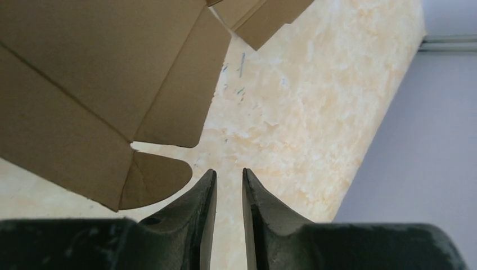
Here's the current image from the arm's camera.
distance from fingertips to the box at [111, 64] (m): 0.111
